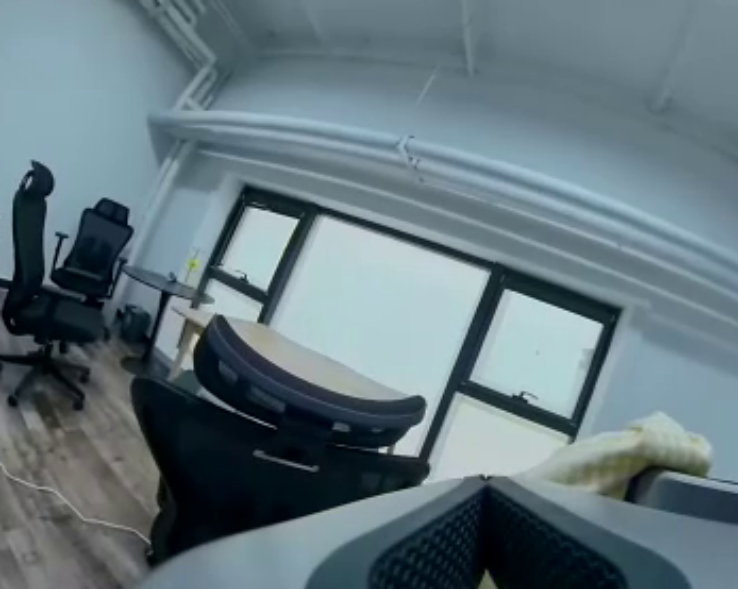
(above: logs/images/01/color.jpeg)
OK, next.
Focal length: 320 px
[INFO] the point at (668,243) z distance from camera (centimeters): 119
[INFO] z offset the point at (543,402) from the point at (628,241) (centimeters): 57
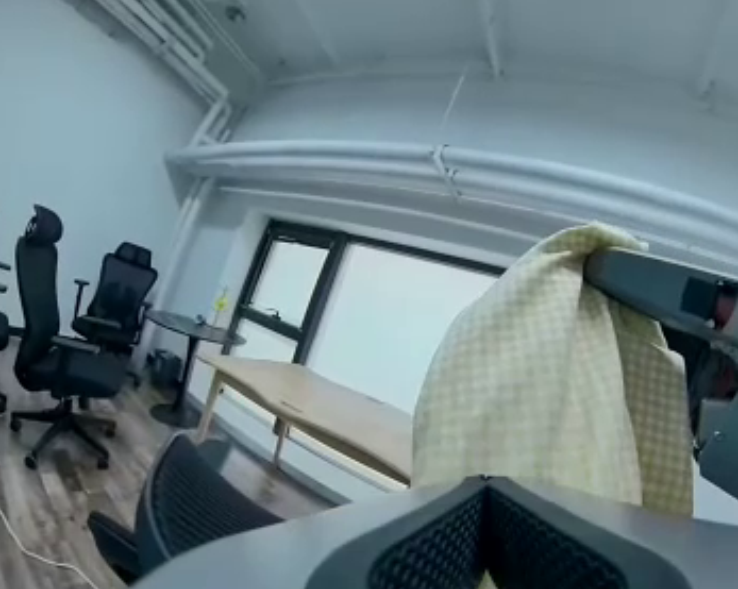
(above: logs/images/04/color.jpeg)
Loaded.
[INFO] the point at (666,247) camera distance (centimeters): 126
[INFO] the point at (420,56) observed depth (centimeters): 255
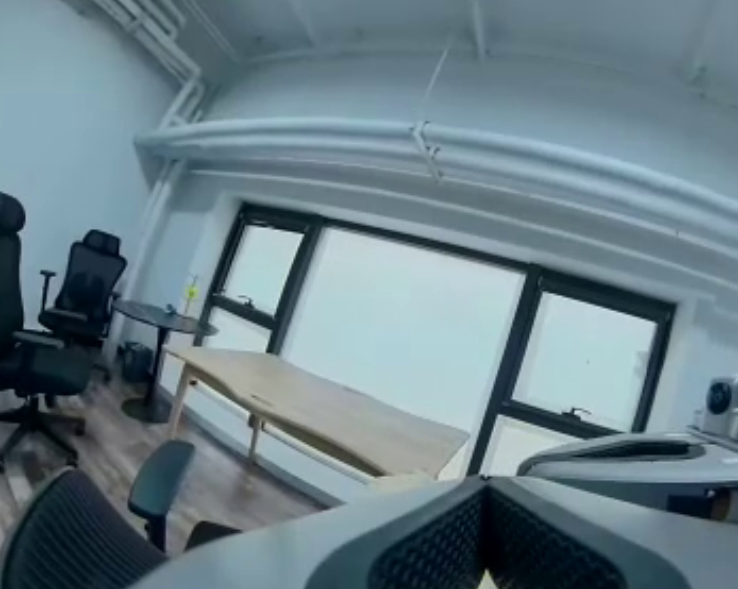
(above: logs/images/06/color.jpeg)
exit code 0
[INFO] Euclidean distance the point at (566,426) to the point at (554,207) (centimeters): 139
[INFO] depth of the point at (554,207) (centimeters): 165
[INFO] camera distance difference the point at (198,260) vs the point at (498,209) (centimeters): 124
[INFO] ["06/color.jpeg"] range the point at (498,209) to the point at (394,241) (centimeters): 88
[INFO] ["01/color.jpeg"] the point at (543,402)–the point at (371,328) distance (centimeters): 147
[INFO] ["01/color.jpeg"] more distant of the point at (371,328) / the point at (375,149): point at (371,328)
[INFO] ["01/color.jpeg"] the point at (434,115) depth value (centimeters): 237
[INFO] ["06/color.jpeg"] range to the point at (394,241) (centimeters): 247
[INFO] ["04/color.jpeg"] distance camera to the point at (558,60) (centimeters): 189
